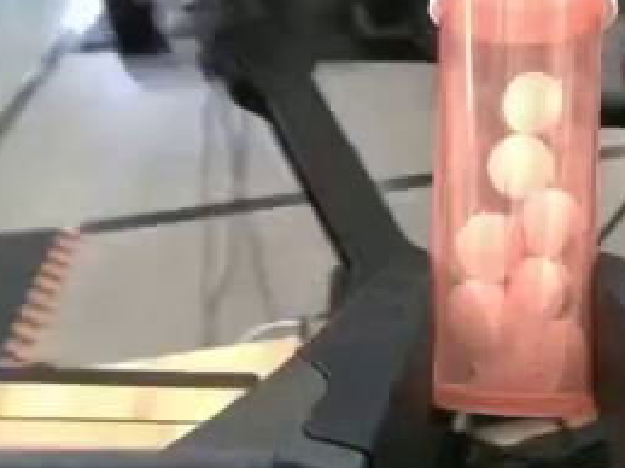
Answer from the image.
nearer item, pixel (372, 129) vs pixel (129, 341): Pixel (129, 341).
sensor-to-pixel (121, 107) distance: 3.19 m.
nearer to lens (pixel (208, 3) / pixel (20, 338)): Pixel (208, 3).
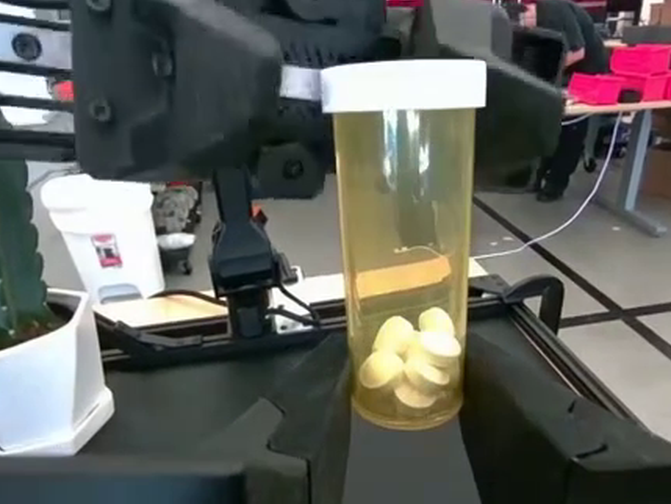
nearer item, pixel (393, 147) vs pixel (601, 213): Pixel (393, 147).
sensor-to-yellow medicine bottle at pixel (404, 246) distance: 0.09 m.
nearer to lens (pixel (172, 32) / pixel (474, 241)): Pixel (172, 32).
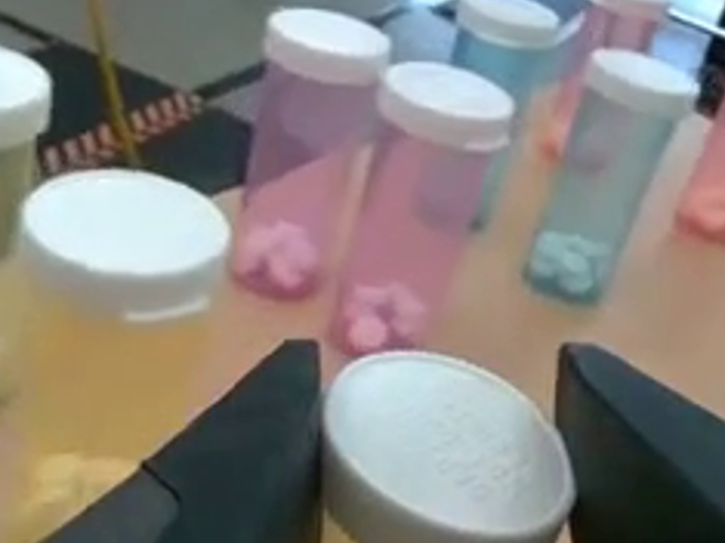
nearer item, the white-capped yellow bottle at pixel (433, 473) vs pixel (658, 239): The white-capped yellow bottle at pixel (433, 473).
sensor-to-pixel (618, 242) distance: 0.26 m.
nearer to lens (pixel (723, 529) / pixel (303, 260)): Pixel (723, 529).
